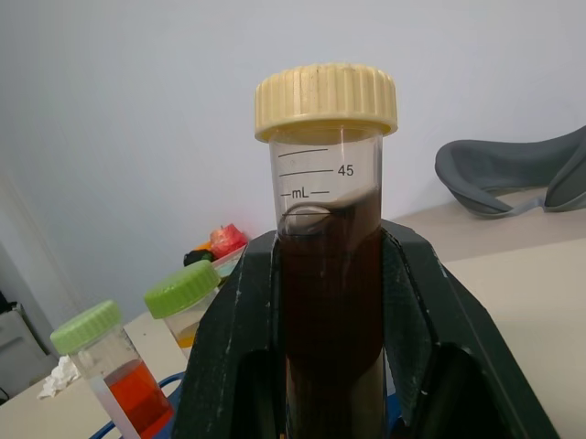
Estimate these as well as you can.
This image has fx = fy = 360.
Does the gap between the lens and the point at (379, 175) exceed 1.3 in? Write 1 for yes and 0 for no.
1
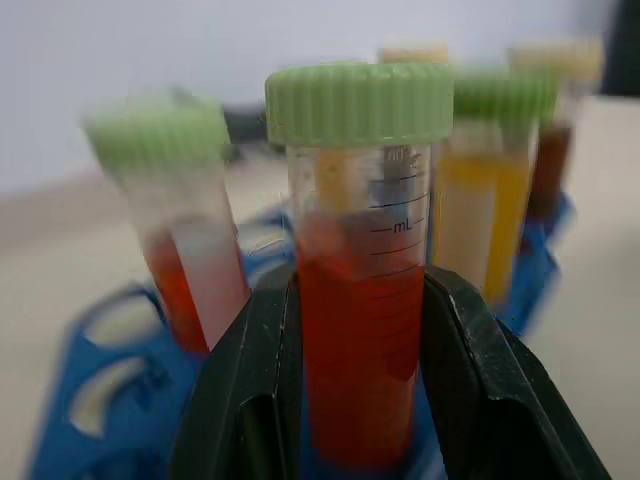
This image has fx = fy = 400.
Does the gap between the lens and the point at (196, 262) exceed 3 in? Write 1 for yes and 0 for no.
1
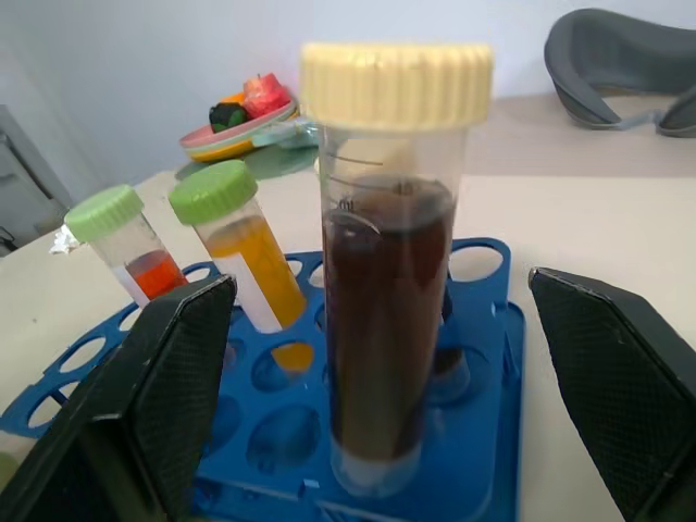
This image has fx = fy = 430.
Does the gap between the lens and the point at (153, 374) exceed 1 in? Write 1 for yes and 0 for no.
1
